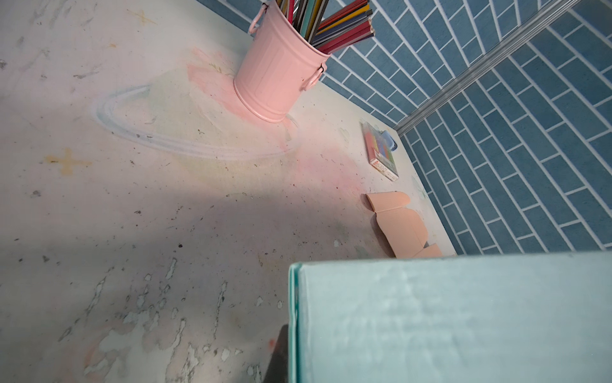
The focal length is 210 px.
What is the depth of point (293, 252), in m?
0.262
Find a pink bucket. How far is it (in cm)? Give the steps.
Location: (283, 67)
Opposite edges: (239, 98), (298, 33)
Apparent size = sqrt((298 - 239)**2 + (98 - 33)**2) = 88 px
Real size ~ 11.9 cm
Distance from the camera = focal length * real size / apparent size = 210 * 11.9 / 88 = 28.4 cm
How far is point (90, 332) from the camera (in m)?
0.136
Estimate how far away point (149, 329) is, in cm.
15.3
